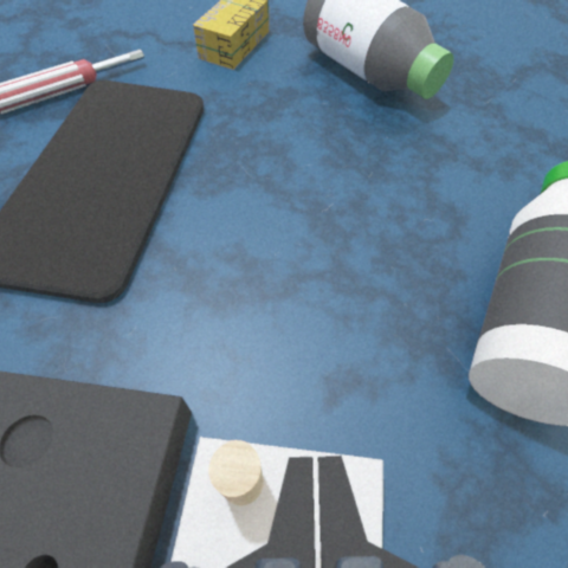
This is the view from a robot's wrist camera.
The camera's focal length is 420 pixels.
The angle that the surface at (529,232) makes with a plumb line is 32°.
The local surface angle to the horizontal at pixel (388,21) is 30°.
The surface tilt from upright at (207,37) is 0°.
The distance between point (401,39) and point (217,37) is 0.127 m.
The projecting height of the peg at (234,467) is 0.033 m.
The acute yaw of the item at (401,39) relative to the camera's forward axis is 42°.
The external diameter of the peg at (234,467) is 0.015 m.
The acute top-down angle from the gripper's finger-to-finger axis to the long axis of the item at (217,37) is 66°.
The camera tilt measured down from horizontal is 58°.
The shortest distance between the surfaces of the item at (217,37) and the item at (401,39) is 0.037 m.
